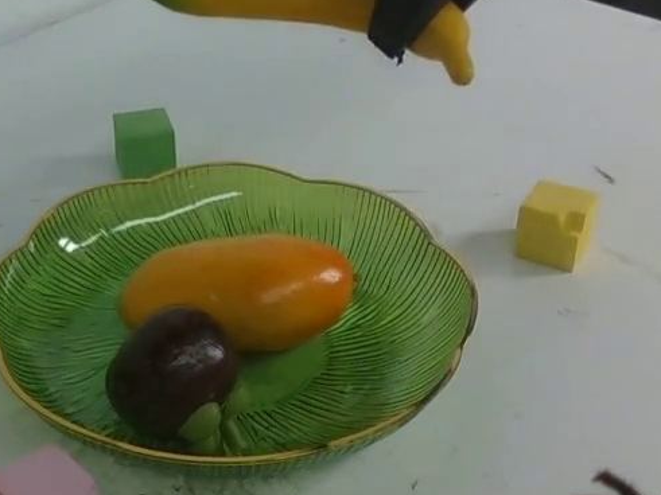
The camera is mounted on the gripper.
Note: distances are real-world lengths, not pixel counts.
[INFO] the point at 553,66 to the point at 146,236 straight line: 38 cm
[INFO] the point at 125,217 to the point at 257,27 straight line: 33 cm
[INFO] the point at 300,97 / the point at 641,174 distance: 23 cm
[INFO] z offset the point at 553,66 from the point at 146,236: 24 cm
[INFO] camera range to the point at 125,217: 67 cm
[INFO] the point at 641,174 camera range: 79 cm
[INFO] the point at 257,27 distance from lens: 96 cm
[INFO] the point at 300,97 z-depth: 86 cm
